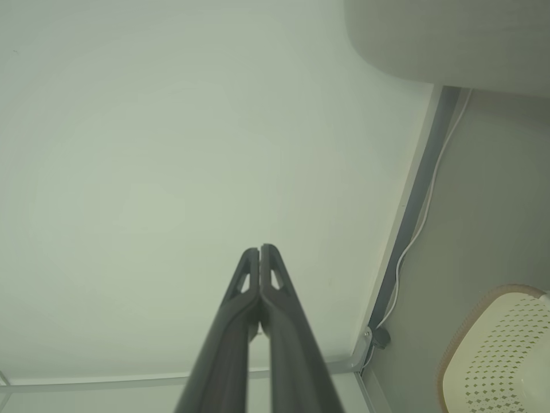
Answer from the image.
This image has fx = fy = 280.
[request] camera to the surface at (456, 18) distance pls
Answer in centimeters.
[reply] The depth is 22 centimetres.
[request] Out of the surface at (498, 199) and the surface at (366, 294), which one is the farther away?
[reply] That's the surface at (366, 294).
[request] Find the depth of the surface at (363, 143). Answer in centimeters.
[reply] The depth is 70 centimetres.
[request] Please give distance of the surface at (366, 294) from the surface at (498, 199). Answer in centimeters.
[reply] About 49 centimetres.
